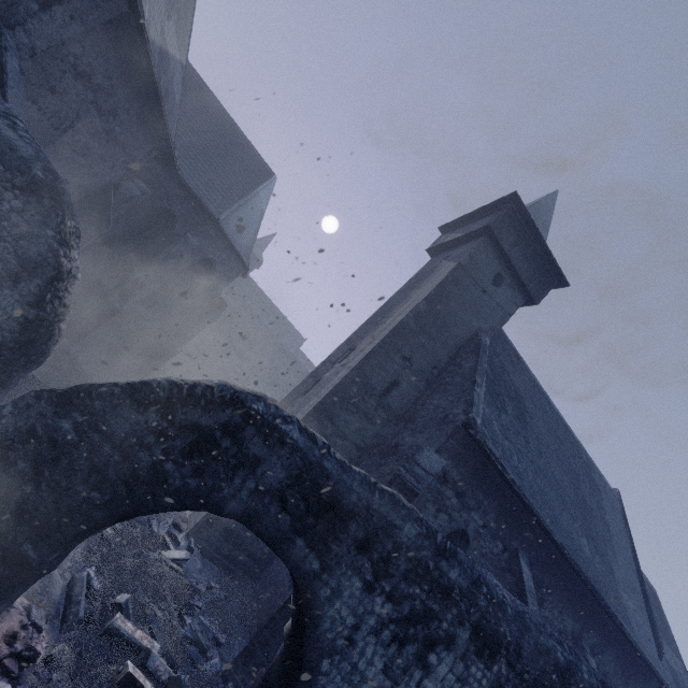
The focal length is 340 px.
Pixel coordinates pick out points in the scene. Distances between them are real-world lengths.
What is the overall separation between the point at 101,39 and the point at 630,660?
2324 centimetres

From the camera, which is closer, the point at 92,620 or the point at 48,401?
the point at 48,401

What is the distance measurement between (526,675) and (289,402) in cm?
915

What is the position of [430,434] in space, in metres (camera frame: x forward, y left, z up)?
(9.66, -2.43, -2.55)

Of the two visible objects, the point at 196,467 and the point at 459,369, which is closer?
the point at 196,467

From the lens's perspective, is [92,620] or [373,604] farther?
[92,620]

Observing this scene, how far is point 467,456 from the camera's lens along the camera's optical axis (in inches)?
368

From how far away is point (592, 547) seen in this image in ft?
40.6

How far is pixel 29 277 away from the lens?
4195 mm

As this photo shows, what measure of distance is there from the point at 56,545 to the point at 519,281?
569 inches

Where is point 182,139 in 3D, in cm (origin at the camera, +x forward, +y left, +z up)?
(1495, 703, 890)

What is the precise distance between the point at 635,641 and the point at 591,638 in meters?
1.63

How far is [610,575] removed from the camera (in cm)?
1252

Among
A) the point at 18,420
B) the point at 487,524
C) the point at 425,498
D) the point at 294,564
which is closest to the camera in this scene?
the point at 18,420

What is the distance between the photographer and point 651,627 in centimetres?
1347

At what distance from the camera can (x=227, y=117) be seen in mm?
17594

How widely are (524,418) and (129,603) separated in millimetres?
12351

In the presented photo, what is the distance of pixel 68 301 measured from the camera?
4.87 meters

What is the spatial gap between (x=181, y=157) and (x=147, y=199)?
7.67 ft

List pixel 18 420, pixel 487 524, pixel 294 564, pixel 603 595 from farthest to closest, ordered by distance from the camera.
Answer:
pixel 603 595 → pixel 487 524 → pixel 294 564 → pixel 18 420

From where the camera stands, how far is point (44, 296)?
433 centimetres

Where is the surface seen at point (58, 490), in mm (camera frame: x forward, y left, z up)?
(3271, 2714, -1395)

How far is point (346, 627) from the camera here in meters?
3.98
